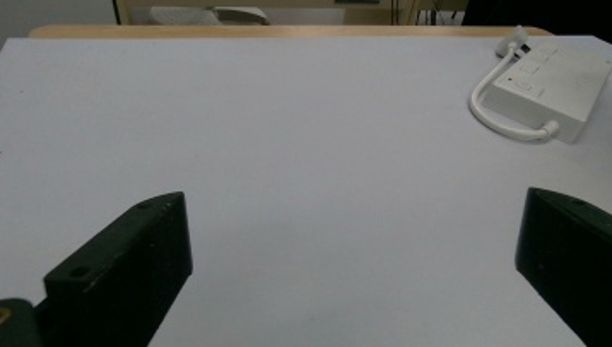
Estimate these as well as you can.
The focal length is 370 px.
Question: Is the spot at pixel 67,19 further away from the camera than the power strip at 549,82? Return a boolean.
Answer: true

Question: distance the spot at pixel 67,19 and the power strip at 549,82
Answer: My estimate is 1398 mm.

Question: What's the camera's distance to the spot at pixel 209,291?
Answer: Looks like 176 mm.

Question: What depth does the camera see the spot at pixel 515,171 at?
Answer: About 281 mm from the camera.

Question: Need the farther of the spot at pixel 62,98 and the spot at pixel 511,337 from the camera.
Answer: Farther: the spot at pixel 62,98

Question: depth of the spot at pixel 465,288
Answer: About 193 mm from the camera.

